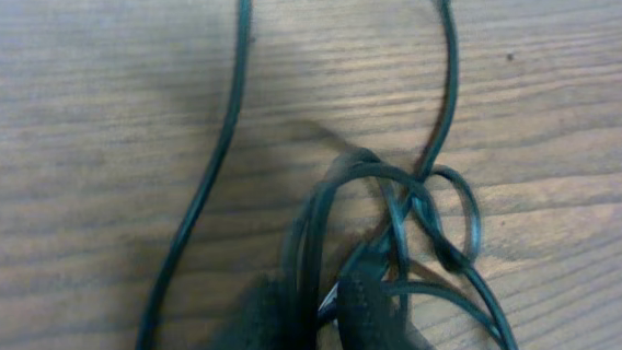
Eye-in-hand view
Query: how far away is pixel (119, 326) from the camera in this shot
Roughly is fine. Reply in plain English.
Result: The depth at pixel (119, 326) is 12 cm.
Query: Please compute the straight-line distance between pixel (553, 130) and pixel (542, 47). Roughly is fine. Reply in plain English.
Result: Going straight from pixel (553, 130) to pixel (542, 47) covers 6 cm.
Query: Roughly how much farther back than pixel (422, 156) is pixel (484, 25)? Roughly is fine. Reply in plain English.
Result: The difference in camera distance, pixel (484, 25) minus pixel (422, 156), is 4 cm.
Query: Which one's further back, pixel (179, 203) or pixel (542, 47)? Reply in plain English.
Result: Between pixel (179, 203) and pixel (542, 47), the one lying at greater depth is pixel (542, 47).
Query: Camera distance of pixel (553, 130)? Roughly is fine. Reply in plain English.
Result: Looking through the camera, pixel (553, 130) is about 18 cm away.
